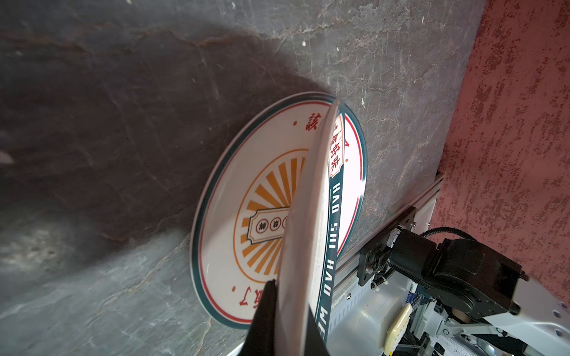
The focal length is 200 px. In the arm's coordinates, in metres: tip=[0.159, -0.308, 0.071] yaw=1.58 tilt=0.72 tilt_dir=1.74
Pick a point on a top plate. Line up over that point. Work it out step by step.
Top plate: pixel (248, 194)
Going straight down, the gripper lands at: (228, 232)
Gap right in the picture ≈ 0.016 m
Gap up in the picture ≈ 0.021 m
Picture right, in the arm's axes = (cos(yaw), sin(yaw)) = (cos(1.58), sin(1.58)) = (-0.009, 1.000)
Picture up, in the arm's axes = (-sin(yaw), cos(yaw)) = (-1.000, -0.009)
Move = gap right · picture right + gap up · picture up = 0.016 · (-0.009, 1.000) + 0.021 · (-1.000, -0.009) = (-0.021, 0.016) m
New position = tip + move = (0.159, -0.308) + (-0.021, 0.016) = (0.138, -0.292) m
Length of the move = √((-0.021)² + 0.016²) = 0.026 m
Lined up to begin with (within 0.02 m)? 0.026 ≥ 0.02, so no
